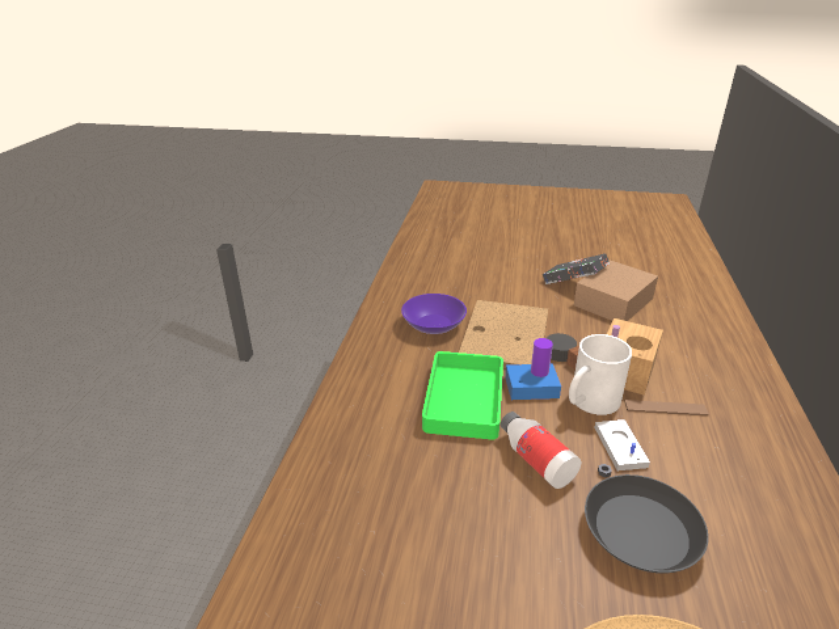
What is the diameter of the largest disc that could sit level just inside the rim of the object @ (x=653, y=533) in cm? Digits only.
13.8
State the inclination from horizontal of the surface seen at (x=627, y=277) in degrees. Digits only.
0
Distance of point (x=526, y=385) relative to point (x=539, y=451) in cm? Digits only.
16.0
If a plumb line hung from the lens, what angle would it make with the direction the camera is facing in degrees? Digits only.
58
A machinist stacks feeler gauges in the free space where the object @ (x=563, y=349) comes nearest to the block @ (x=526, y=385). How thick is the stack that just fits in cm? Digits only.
4.2
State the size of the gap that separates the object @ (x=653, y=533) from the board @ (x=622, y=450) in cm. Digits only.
3.1
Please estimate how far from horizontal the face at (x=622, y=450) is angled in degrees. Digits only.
0
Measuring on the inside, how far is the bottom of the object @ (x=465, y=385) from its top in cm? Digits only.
2.4
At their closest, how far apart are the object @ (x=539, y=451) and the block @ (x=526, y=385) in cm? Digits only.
6.7
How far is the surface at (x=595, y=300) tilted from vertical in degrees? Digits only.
0
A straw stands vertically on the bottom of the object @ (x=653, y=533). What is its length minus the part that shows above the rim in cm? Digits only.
2.0
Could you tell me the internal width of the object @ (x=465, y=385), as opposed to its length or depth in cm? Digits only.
10.6
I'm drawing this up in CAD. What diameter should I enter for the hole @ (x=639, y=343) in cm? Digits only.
4.0
